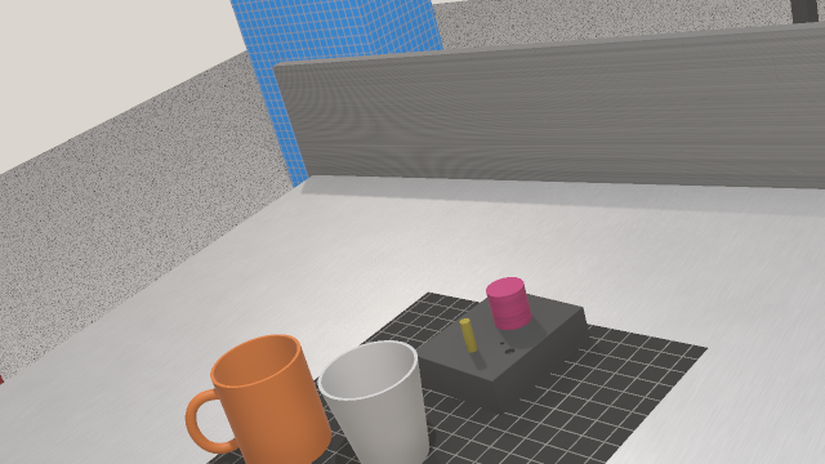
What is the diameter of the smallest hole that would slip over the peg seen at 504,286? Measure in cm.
3.7
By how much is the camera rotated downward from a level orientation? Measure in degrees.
23
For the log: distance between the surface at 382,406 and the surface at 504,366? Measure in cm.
13.6
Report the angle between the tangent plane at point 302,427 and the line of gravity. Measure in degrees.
0
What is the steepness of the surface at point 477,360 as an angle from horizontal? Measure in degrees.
0
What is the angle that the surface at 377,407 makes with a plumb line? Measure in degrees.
8
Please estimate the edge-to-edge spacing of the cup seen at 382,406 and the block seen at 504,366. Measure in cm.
5.0
